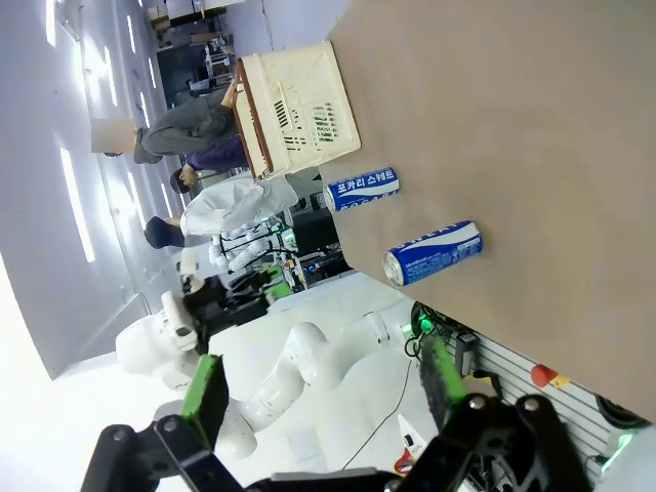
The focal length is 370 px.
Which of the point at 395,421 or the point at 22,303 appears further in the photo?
the point at 22,303

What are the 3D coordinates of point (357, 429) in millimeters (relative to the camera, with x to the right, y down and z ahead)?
(112, 691, 1327)

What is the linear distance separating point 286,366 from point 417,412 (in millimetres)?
566

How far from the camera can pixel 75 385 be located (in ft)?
4.44

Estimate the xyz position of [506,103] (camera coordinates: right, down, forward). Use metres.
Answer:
(0.194, -0.164, 0.345)

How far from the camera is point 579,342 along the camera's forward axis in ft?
1.11

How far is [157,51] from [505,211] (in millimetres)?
7327

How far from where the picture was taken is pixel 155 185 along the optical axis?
5370 millimetres

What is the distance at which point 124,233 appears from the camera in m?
3.86

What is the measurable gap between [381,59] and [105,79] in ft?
16.75

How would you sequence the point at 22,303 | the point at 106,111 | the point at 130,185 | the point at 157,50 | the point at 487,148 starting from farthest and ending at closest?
the point at 157,50
the point at 130,185
the point at 106,111
the point at 22,303
the point at 487,148

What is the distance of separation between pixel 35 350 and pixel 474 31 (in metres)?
2.51

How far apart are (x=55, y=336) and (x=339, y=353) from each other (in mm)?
2310

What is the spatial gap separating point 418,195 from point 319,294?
1.55m

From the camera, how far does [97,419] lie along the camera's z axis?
1336 mm

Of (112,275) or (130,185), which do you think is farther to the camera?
(130,185)

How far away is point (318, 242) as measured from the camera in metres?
3.47

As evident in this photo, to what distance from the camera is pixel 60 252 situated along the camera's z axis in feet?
8.11

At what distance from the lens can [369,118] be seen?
2.254 ft

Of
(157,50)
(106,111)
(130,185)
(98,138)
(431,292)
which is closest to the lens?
(431,292)

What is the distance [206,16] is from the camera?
5.57 m

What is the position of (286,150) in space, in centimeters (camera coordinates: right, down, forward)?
(-8.5, -20.8, 71.7)

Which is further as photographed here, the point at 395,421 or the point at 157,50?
the point at 157,50
